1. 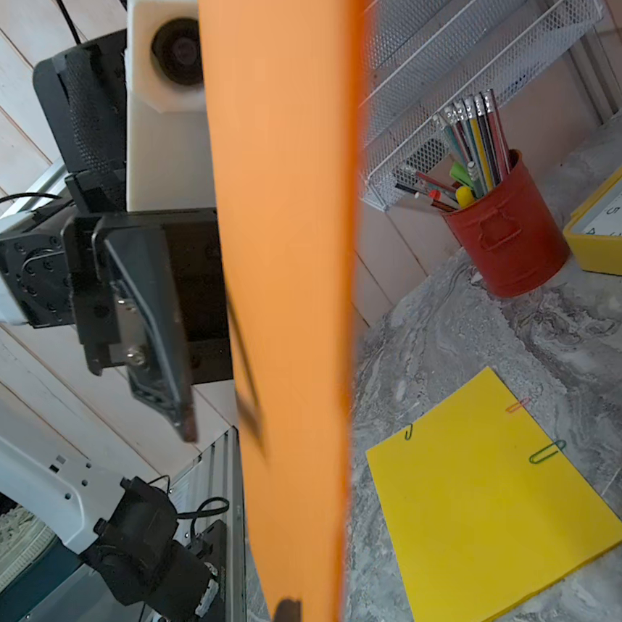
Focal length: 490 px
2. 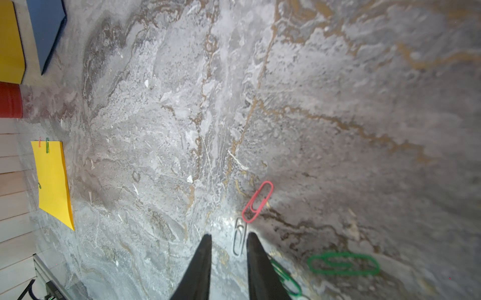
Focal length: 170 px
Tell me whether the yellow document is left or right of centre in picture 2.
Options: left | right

left

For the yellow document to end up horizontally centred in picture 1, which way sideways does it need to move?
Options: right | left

left

